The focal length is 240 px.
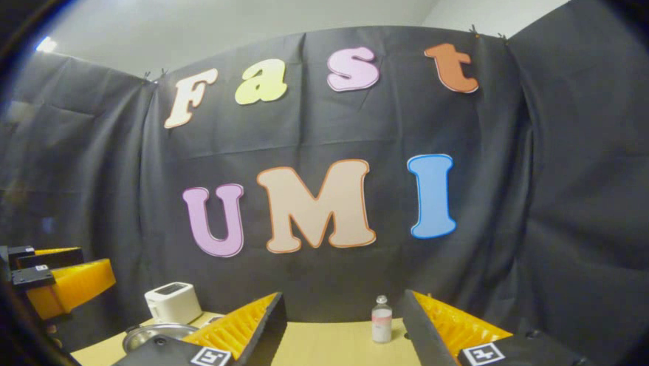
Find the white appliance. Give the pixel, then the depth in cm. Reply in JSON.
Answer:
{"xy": [173, 302], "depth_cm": 60.8}

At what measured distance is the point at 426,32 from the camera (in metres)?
0.783

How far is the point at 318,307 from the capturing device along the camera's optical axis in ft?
2.400

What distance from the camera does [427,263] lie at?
27.41 inches

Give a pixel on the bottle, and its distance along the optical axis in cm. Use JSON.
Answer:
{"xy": [381, 320], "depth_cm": 55.9}

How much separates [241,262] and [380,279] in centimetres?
49.8

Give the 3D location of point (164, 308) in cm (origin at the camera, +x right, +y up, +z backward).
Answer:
(-56.1, -46.2, -55.6)

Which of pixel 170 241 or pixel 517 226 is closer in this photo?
pixel 517 226

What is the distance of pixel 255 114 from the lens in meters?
0.818

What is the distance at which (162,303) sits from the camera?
1.835 feet

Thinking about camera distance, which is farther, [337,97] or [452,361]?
[337,97]

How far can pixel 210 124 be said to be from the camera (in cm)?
83.9

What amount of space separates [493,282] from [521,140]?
25.08 inches

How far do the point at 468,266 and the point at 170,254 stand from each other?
1.175 meters

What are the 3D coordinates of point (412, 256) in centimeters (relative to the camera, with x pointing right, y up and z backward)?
(28.8, -27.5, -70.4)

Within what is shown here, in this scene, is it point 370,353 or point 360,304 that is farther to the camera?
point 360,304

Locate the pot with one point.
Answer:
(154,332)

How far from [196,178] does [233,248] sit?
33.4 centimetres

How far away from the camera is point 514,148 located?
2.177ft

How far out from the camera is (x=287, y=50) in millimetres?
841
